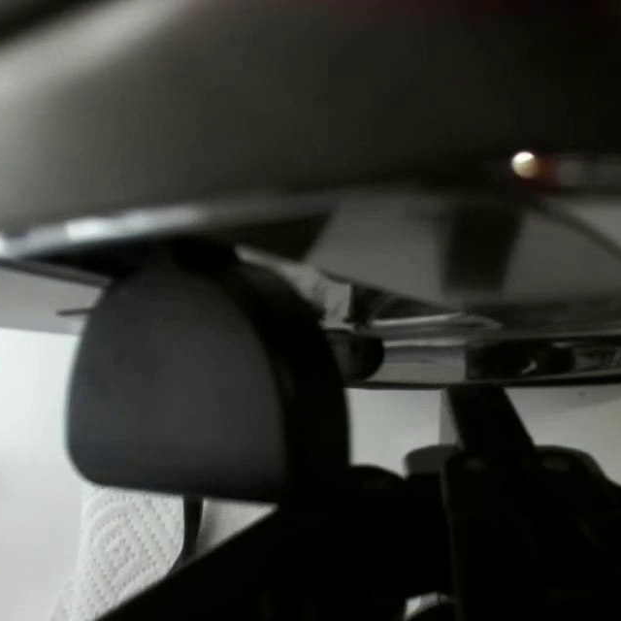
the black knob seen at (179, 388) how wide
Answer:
Roughly 3.4cm.
